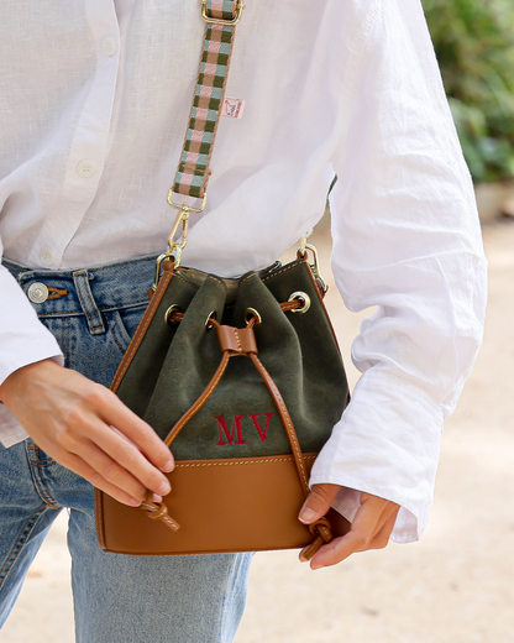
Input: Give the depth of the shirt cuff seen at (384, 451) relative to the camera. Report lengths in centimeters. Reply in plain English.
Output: From the viewpoint of this photo, the shirt cuff seen at (384, 451) is 88.2 cm away.
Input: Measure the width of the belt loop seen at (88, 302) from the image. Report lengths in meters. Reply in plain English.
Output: The belt loop seen at (88, 302) is roughly 0.011 m across.
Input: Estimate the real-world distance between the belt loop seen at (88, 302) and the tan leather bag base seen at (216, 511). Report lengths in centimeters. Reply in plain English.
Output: The distance from the belt loop seen at (88, 302) to the tan leather bag base seen at (216, 511) is 21.0 cm.
